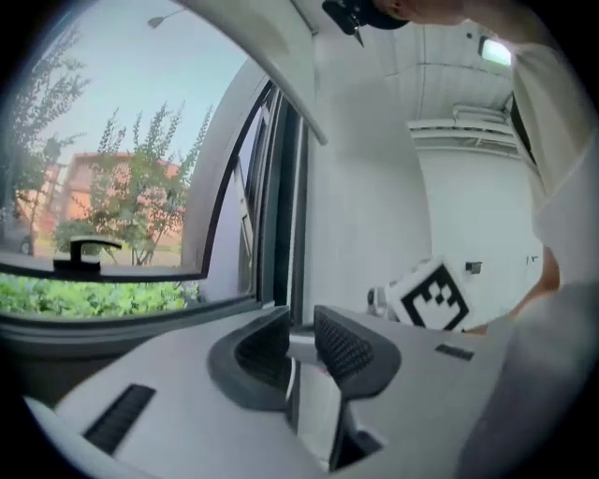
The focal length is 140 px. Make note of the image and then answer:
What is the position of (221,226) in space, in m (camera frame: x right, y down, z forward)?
(-0.219, -0.032, 0.365)

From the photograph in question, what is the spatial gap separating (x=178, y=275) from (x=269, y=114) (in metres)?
0.485

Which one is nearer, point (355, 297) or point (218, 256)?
point (355, 297)

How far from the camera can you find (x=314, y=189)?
0.955 ft

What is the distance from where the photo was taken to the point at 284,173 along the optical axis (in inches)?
11.25

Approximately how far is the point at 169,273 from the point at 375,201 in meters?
0.482

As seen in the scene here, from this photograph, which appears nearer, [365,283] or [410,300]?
[410,300]

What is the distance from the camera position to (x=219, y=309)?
0.170 meters

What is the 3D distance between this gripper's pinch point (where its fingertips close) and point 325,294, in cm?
16.2

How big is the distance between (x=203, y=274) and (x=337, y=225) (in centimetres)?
36.9

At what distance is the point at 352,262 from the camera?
24.0 cm

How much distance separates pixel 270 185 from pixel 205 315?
23.2cm

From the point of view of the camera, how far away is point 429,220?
0.183m

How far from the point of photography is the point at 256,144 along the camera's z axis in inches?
13.11

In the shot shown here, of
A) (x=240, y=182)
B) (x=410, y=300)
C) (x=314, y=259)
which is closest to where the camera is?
(x=410, y=300)

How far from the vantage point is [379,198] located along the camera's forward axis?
22.6cm

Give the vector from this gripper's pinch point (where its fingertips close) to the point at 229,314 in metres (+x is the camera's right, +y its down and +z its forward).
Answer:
(-0.104, 0.053, 0.059)

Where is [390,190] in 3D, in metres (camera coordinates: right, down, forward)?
(0.162, -0.085, 0.217)

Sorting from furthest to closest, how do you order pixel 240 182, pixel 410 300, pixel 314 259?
pixel 240 182, pixel 314 259, pixel 410 300

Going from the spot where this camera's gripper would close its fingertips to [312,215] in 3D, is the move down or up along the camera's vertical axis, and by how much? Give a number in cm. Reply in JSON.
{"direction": "up", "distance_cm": 10.0}

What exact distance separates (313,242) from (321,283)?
0.081m

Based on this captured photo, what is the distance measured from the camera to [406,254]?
0.646 feet

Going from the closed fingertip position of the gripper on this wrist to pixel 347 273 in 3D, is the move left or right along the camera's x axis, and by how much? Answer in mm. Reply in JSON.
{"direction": "right", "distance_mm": 79}

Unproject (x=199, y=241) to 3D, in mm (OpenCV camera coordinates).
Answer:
(-272, 10, 337)

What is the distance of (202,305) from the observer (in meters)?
0.159

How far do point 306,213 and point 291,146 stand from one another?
0.162 meters
